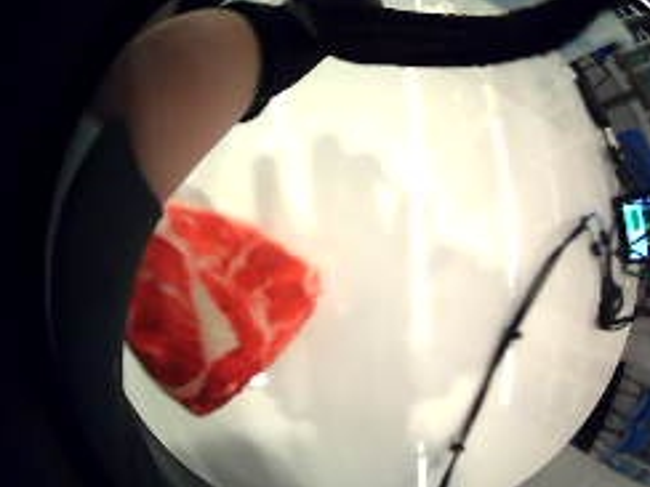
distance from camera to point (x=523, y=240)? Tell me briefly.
It's 13.7 cm away.
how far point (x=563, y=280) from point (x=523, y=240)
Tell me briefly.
Approximately 8.1 cm.
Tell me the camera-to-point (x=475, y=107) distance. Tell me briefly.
15.2 cm or so.
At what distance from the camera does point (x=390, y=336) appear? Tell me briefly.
Maybe 14.2 cm.
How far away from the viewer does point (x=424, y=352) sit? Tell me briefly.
It's about 13.8 cm away.
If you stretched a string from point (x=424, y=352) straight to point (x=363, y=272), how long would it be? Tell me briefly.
Estimated: 7.8 cm.
